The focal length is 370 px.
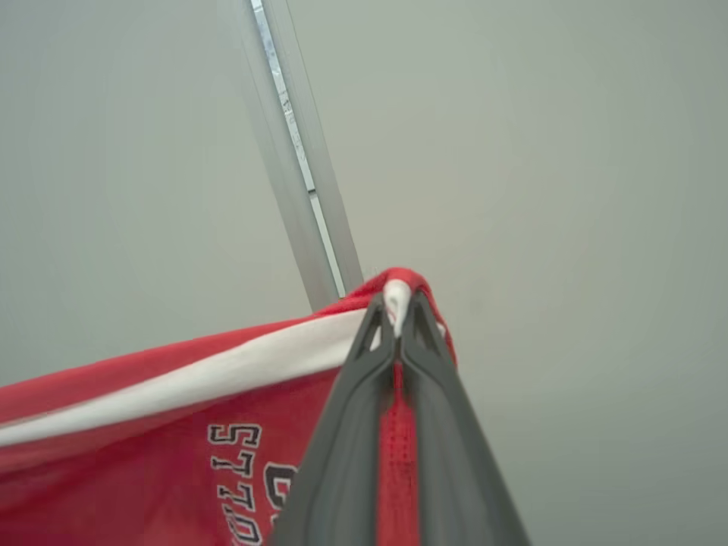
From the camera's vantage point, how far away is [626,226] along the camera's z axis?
298 mm

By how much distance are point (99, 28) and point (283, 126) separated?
0.248 metres

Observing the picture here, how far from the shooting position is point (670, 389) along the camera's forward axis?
1.052ft

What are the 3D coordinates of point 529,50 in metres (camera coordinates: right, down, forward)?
(0.134, -0.181, 0.291)

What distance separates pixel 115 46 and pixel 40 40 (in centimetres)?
10.3

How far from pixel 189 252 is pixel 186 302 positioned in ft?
0.198

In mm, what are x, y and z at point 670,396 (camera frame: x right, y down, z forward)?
(283, 115, 323)

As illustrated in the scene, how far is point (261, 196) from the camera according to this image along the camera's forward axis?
40.1cm

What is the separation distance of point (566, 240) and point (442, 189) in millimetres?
118

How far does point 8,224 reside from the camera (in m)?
0.497

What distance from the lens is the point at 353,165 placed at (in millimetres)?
363

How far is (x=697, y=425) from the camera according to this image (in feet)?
1.075

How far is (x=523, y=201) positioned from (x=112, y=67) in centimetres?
46.3

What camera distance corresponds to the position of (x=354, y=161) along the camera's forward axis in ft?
1.188

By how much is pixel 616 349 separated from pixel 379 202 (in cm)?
25.8

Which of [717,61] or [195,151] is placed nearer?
[717,61]

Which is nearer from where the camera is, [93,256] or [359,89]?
[359,89]

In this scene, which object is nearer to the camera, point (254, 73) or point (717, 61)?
point (717, 61)

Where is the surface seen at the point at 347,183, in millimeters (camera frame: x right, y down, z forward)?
(-16, -88, 371)

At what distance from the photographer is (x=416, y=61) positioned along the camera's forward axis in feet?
1.057

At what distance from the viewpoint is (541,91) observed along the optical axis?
0.968 feet
